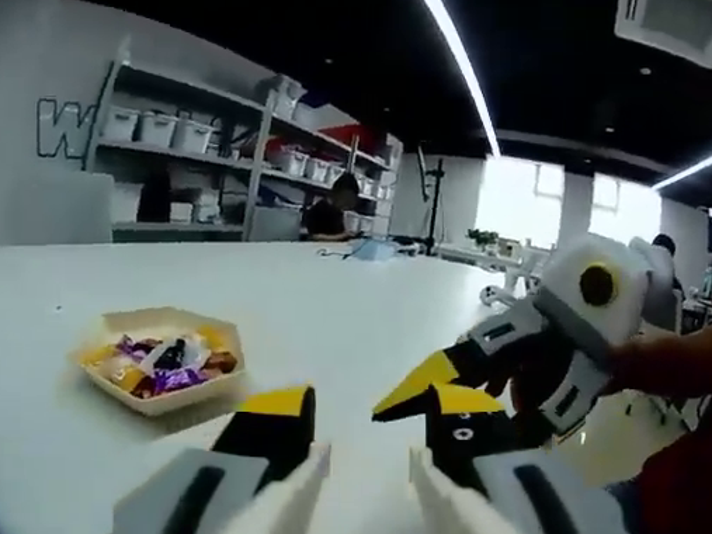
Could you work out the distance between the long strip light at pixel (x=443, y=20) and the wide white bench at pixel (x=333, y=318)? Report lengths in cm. 228.6 cm.
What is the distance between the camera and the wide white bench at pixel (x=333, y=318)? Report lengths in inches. 21.3 in.
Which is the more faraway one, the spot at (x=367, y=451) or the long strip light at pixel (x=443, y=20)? The long strip light at pixel (x=443, y=20).
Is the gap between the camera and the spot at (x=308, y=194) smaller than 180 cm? No.
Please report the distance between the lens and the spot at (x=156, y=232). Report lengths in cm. 223.4 cm.
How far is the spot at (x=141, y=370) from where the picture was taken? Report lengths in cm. 20.5 cm.
